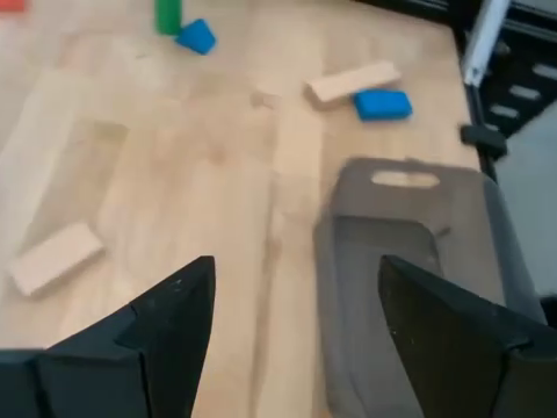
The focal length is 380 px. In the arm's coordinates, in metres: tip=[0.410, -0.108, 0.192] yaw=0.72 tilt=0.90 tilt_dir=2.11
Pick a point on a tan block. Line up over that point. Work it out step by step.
Tan block: pixel (56, 258)
Where the gripper would land: (214, 369)
Offset right in the image ~ -0.121 m
Offset up in the image ~ 0.069 m
Image right, in the arm's axes = (cos(yaw), sin(yaw)) = (cos(0.72), sin(0.72)) = (0.752, 0.659)
Image up, in the arm's axes = (-sin(yaw), cos(yaw)) = (-0.659, 0.752)
Move = offset right * image right + offset up * image up = -0.121 * (0.752, 0.659) + 0.069 * (-0.659, 0.752) = (-0.136, -0.028) m
Goal = tip + move = (0.410, -0.108) + (-0.136, -0.028) = (0.274, -0.136) m
Distance to move = sqrt((-0.136)**2 + (-0.028)**2) = 0.139 m
Lined up already (within 0.02 m)? 0.139 >= 0.02, so no
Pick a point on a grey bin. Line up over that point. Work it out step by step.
Grey bin: pixel (361, 290)
Where the gripper would land: (214, 369)
Offset right in the image ~ 0.121 m
Offset up in the image ~ 0.067 m
Image right, in the arm's axes = (cos(yaw), sin(yaw)) = (cos(0.72), sin(0.72)) = (0.752, 0.659)
Image up, in the arm's axes = (-sin(yaw), cos(yaw)) = (-0.659, 0.752)
Move = offset right * image right + offset up * image up = 0.121 * (0.752, 0.659) + 0.067 * (-0.659, 0.752) = (0.047, 0.130) m
Goal = tip + move = (0.410, -0.108) + (0.047, 0.130) = (0.457, 0.022) m
Distance to move = sqrt(0.047**2 + 0.130**2) = 0.138 m
Lined up already (within 0.02 m)? 0.138 >= 0.02, so no
